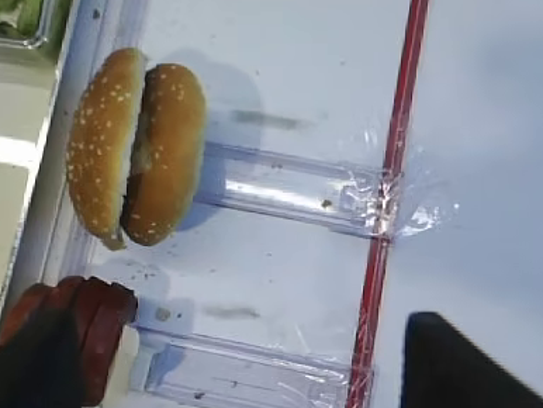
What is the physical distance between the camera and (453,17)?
0.404 m

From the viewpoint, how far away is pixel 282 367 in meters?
0.378

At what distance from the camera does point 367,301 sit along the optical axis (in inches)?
15.08

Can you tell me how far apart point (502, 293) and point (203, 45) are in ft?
0.719

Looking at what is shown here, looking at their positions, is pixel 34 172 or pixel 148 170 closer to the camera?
pixel 148 170

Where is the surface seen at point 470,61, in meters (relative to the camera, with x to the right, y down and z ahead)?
(0.115, -0.083, 0.401)

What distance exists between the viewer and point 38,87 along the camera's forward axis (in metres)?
0.396

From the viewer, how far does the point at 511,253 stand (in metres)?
0.386

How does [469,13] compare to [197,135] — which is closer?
[197,135]

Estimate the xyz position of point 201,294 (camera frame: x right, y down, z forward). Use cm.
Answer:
(-3.9, 5.1, 38.4)

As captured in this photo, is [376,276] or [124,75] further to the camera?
[376,276]

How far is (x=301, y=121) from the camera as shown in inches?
15.61

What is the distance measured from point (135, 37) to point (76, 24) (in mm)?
34

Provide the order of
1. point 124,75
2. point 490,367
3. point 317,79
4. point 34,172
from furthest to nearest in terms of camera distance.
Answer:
point 317,79
point 34,172
point 124,75
point 490,367

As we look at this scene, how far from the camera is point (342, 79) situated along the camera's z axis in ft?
1.311

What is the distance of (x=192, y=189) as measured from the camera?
0.316 m

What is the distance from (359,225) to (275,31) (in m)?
0.124

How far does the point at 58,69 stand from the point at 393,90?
190mm

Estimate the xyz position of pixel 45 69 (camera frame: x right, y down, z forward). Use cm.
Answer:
(-13.2, -7.9, 39.5)

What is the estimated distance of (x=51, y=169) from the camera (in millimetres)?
387

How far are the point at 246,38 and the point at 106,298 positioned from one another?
17.3 centimetres

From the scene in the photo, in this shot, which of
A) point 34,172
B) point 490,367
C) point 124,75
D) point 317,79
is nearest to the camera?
point 490,367

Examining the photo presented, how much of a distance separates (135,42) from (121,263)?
0.428 feet
